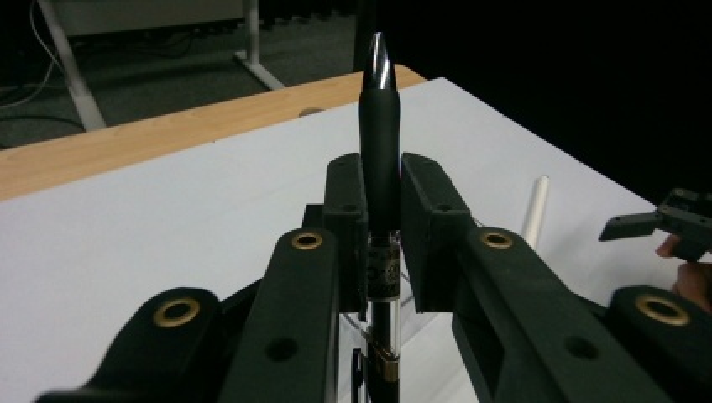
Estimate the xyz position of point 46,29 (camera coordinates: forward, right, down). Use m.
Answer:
(1.390, -1.188, -0.662)

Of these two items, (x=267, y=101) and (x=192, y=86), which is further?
(x=192, y=86)

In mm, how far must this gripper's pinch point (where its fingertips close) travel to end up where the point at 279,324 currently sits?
66

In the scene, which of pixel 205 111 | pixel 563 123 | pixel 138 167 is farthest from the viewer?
pixel 563 123

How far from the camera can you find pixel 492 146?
49.0 centimetres

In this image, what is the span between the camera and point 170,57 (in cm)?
191.0

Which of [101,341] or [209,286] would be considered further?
[209,286]

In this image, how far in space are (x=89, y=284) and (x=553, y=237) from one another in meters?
0.419

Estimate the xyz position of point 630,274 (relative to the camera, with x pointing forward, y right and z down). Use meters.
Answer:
(0.360, 0.274, 0.072)

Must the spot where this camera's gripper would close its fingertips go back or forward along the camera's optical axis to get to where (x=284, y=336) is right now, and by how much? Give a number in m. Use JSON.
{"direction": "back", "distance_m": 0.063}

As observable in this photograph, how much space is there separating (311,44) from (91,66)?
1.184 metres

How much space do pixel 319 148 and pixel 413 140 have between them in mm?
127

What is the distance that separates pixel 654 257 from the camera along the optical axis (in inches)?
15.04

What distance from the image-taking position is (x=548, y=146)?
20.28 inches

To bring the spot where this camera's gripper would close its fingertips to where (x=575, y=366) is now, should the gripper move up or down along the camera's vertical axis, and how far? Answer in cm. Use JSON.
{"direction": "down", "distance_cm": 1.8}

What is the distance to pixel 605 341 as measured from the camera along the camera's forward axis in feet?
0.156

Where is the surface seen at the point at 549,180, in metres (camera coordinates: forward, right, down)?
(0.454, 0.242, -0.027)

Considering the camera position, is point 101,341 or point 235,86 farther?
point 235,86

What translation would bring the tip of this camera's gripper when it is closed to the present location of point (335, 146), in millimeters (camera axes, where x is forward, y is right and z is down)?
(319, -35, -67)

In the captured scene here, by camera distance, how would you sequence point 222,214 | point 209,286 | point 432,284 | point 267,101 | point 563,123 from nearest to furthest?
point 432,284
point 209,286
point 222,214
point 267,101
point 563,123

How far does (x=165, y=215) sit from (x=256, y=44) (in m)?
1.726

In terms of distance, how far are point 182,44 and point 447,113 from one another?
2022 millimetres

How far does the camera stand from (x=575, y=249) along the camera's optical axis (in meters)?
0.374

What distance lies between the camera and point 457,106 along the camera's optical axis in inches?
21.80

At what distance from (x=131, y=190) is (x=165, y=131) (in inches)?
4.77

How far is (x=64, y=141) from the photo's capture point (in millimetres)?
389

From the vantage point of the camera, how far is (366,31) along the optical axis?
1.510 meters
